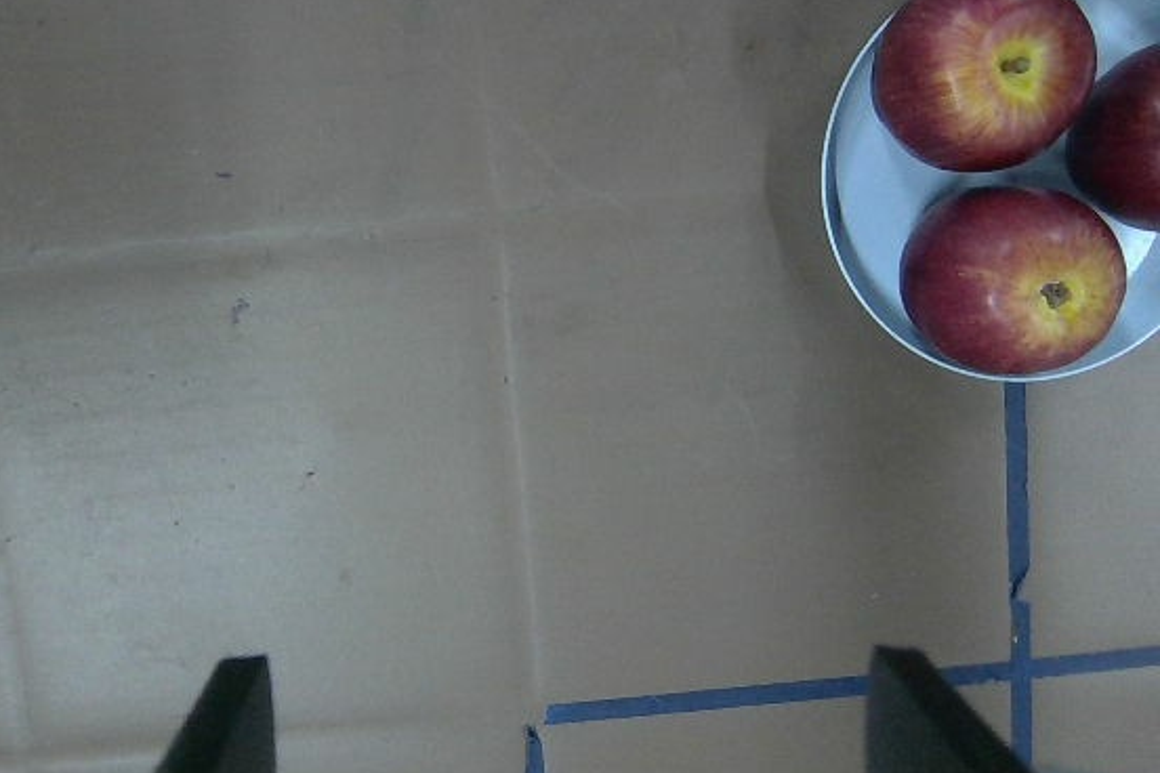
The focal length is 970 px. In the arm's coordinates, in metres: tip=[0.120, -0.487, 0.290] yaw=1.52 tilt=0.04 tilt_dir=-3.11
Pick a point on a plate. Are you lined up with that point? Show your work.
Plate: pixel (877, 187)
Going straight down, the gripper lands at: (523, 414)
Offset right in the picture: about 0.159 m
Offset up in the picture: about 0.100 m
Picture right, in the arm's axes = (cos(yaw), sin(yaw)) = (cos(1.52), sin(1.52)) = (0.051, 0.999)
Picture up, in the arm's axes = (-sin(yaw), cos(yaw)) = (-0.999, 0.051)
Move = offset right * picture right + offset up * picture up = 0.159 * (0.051, 0.999) + 0.100 * (-0.999, 0.051) = (-0.092, 0.164) m
New position = tip + move = (0.120, -0.487) + (-0.092, 0.164) = (0.028, -0.323) m
Distance to move = sqrt((-0.092)^2 + 0.164^2) = 0.188 m
Lined up (within 0.02 m)? 0.188 >= 0.02, so no
